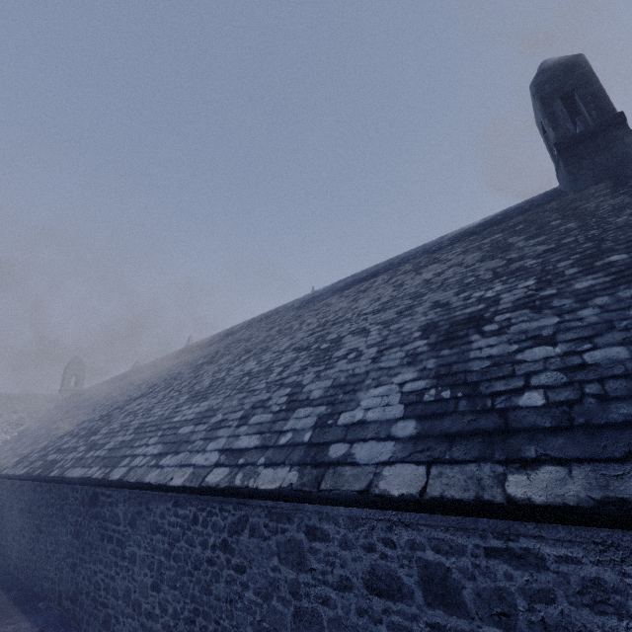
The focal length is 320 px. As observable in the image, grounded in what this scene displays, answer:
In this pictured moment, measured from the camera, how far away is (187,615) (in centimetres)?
467

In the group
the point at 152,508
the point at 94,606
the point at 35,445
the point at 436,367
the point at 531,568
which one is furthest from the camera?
the point at 35,445

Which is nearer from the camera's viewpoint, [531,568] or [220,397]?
[531,568]

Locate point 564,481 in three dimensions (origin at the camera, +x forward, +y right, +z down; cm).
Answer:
(233, 183, 122)

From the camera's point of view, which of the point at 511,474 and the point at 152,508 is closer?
the point at 511,474

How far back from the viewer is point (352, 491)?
3236 millimetres

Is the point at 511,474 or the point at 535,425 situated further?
the point at 535,425

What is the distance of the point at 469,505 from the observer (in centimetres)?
257

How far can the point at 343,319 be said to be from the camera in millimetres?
8133

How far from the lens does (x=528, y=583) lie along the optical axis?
2377 millimetres

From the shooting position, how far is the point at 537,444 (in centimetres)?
269

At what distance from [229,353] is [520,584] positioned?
10.6 meters

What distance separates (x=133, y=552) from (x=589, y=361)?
7886 millimetres

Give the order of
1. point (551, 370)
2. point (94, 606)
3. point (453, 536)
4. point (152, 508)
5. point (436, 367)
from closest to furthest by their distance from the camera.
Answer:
point (453, 536) < point (551, 370) < point (436, 367) < point (152, 508) < point (94, 606)

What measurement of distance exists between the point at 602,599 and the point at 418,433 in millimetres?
1702

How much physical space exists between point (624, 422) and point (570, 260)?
11.0ft

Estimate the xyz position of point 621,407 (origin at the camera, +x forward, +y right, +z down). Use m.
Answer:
(2.60, 2.51, 0.75)

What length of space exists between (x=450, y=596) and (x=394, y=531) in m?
0.62

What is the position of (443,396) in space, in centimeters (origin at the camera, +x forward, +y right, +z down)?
(379, 153, 96)

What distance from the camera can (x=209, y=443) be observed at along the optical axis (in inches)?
234

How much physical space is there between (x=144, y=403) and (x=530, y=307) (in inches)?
480

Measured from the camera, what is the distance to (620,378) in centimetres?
281

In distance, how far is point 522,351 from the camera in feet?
12.3
